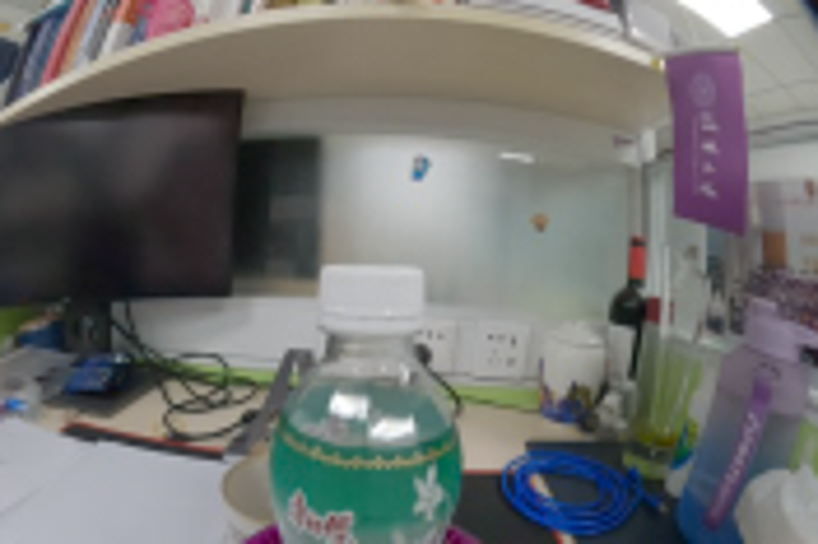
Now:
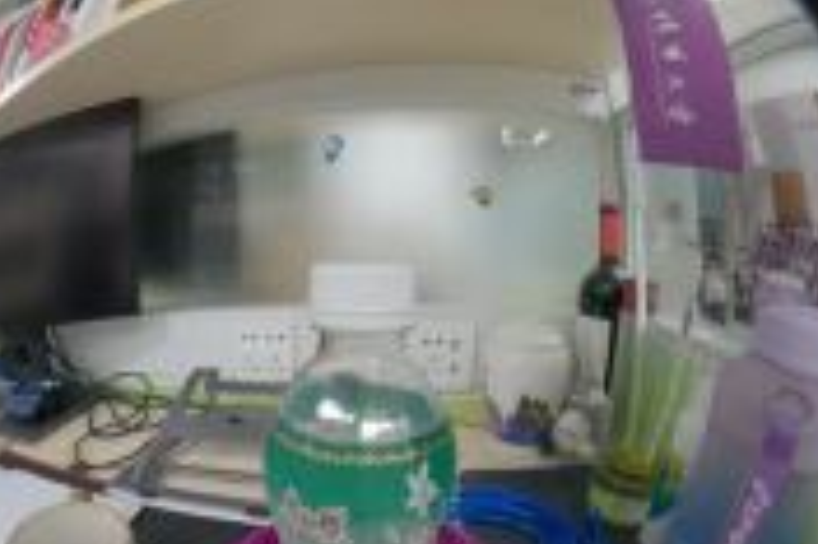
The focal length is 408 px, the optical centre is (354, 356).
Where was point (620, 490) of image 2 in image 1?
[648, 453]
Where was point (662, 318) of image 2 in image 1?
[678, 328]
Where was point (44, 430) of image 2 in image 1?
[117, 403]
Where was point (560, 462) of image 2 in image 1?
[598, 436]
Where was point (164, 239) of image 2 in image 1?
[251, 229]
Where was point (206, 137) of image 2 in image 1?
[305, 138]
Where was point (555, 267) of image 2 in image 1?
[589, 284]
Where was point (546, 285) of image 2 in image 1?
[581, 299]
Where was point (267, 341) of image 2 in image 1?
hidden
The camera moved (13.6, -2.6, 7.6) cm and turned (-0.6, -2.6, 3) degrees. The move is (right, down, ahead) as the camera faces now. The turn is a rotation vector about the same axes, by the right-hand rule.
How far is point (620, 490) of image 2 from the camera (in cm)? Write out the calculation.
Same point in image 1: (648, 453)
Lens distortion: too large to triangulate
Estimated depth ~ 29.0 cm
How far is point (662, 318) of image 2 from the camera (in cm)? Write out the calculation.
Same point in image 1: (678, 328)
Lens distortion: too large to triangulate
Estimated depth ~ 26.6 cm
